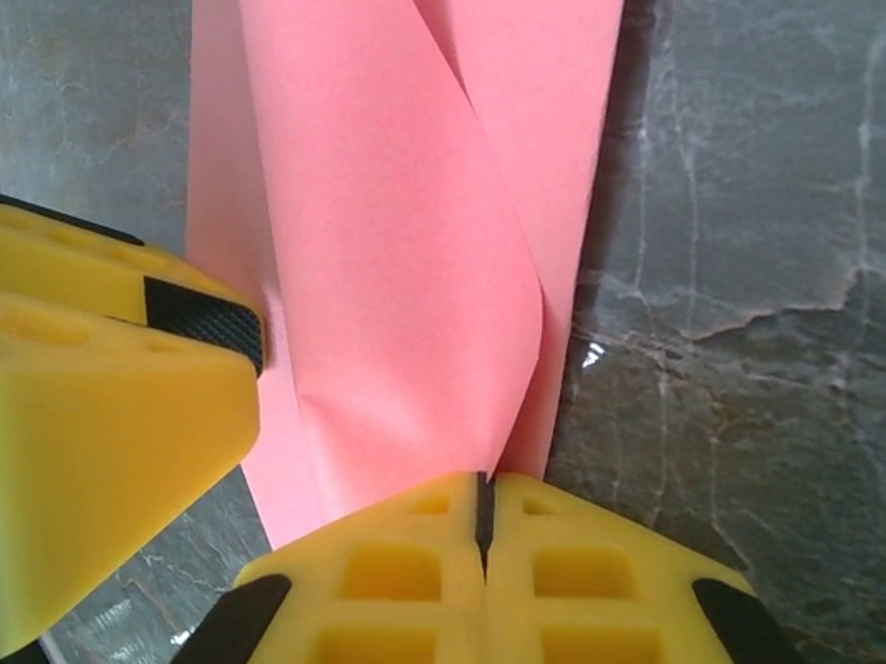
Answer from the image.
How far are you from the pink sheet @ 406,30? Measure from the fingertips.
(1) 1.3in (2) 0.7in (3) 2.7in (4) 0.3in

(3)

